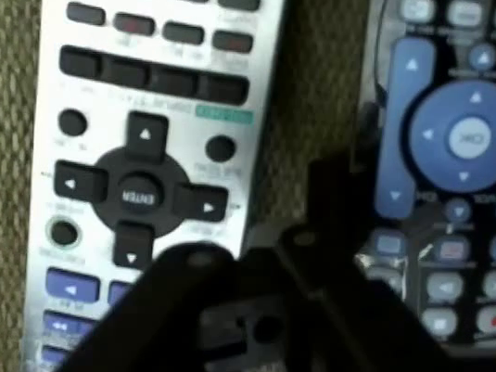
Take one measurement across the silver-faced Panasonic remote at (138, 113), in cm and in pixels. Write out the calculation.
Real size ≈ 5.1 cm
Opposite edges: (36, 107), (263, 121)
Size in pixels = sqrt((263 - 36)^2 + (121 - 107)^2) = 227 px
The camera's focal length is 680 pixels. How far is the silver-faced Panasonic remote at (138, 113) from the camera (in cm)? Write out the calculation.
Distance = focal length * real size / size in pixels = 680 * 5.1 / 227 = 15.3 cm
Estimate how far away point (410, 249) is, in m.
0.150
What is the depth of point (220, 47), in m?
0.148
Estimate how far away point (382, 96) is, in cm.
14.1
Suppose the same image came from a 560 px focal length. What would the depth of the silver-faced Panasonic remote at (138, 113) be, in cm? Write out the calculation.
Distance = focal length * real size / size in pixels = 560 * 5.1 / 227 = 12.6 cm
